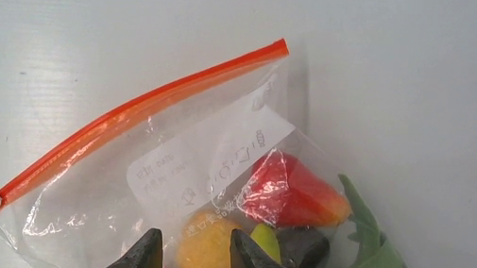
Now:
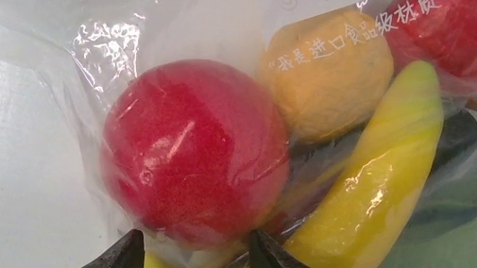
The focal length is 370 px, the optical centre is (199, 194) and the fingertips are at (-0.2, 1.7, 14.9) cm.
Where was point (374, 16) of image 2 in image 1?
[223, 204]
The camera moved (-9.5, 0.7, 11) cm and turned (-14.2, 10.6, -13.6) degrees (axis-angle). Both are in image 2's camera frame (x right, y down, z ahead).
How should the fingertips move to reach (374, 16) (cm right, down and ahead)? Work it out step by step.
In image 1: (223, 204)
Lens distortion: small
Corrected for the turn = (223, 204) rotated by (14.2, -10.6, 13.6) degrees = (162, 109)
Parallax in x = 162 - 374 = -212 px
Pixels from centre = 162 - 199 = -37 px
Depth = (focal length × move right - pixels from centre × move ahead) / parallax = (370 × (-9.5) - (-37) × 11) / (-212) = (-3515 - (-407)) / (-212) = -3108 / (-212) = 14.7 cm
Right of the camera = (x - centre x) × depth / focal length = (374 - 199) × 14.7 / 370 = 7.0 cm
Down from the camera = (y - centre y) × depth / focal length = (16 - 194) × 14.7 / 370 = -7.1 cm
From the fingertips = (right, down, depth) - fingertips = (7.0, -7.1, 14.7) - (-0.2, 1.7, 14.9) = (7.2, -8.8, -0.2) cm
Is that point where the fingertips would close? no
